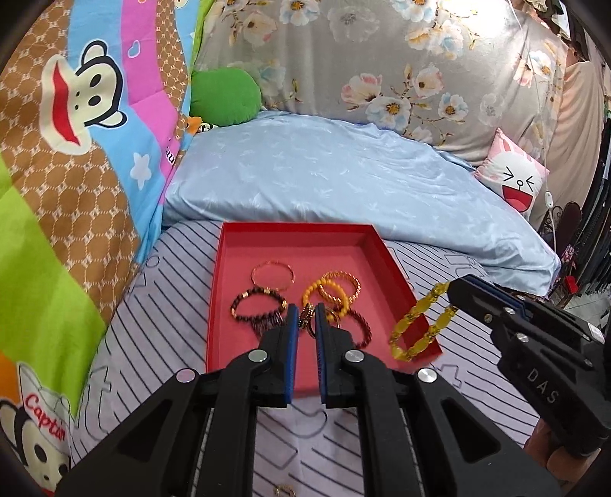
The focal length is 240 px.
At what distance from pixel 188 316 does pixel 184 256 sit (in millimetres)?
113

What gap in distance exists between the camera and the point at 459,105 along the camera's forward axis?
82.6 cm

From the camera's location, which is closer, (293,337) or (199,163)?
(293,337)

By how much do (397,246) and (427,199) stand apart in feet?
0.735

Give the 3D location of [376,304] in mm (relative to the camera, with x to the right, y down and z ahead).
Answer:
(100, 79, 316)

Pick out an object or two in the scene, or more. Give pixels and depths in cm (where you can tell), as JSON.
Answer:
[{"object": "green cushion", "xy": [225, 97], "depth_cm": 74.2}, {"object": "pink rabbit cushion", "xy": [513, 180]}, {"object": "cartoon quilt", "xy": [75, 153]}, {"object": "light blue pillow", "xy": [344, 180], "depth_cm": 53.5}, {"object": "red tray", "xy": [229, 268], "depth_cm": 32.9}, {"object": "yellow bead bracelet", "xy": [412, 319]}]

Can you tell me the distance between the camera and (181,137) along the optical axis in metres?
0.473

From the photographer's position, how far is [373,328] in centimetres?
28.6

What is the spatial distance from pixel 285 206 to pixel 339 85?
830mm

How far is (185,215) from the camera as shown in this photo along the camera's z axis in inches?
15.78

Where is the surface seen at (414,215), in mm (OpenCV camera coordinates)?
(236, -72, 470)

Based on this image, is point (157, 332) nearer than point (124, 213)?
Yes

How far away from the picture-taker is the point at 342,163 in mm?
616

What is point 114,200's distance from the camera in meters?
0.242

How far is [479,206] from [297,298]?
70.5 centimetres

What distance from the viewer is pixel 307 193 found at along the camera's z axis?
455mm

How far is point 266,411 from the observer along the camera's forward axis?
0.192 meters

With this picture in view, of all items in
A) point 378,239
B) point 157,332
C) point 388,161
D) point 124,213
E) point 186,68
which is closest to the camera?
point 157,332
